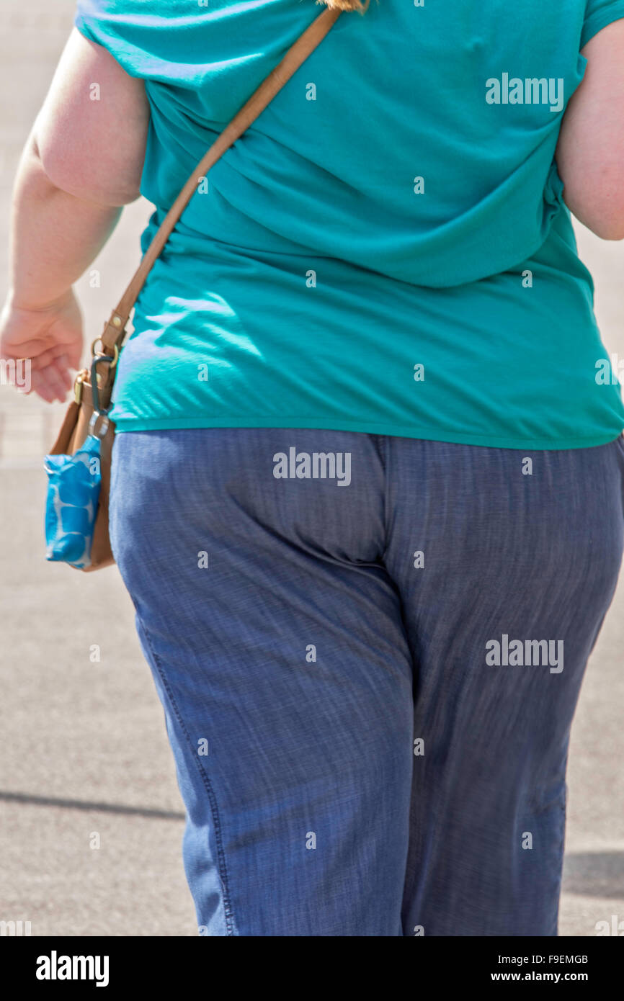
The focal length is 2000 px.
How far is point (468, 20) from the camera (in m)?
1.73
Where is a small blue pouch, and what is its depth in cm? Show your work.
Position in the image: (72, 503)
Opposite edges: (66, 562), (89, 434)
Apparent size = √((89 − 66)² + (562 − 434)²) = 130 px
Physical size ≈ 13.0 cm
Distance from the camera = focal length × physical size / apparent size = 2000 × 13.0 / 130 = 200.0 cm
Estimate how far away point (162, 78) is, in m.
1.77
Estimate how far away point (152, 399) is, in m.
1.78
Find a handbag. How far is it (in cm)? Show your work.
Position in the image: (96, 384)
Opposite edges: (48, 557), (328, 8)
Apparent size = √((328 − 48)² + (557 − 8)²) = 616 px
Physical size ≈ 61.7 cm
Distance from the camera = focal length × physical size / apparent size = 2000 × 61.7 / 616 = 200.3 cm
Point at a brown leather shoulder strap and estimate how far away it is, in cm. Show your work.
Position in the image: (210, 161)
Opposite edges: (101, 338), (323, 11)
Apparent size = √((323 − 101)² + (338 − 11)²) = 395 px
Physical size ≈ 35.0 cm
Distance from the camera = focal length × physical size / apparent size = 2000 × 35.0 / 395 = 177.2 cm
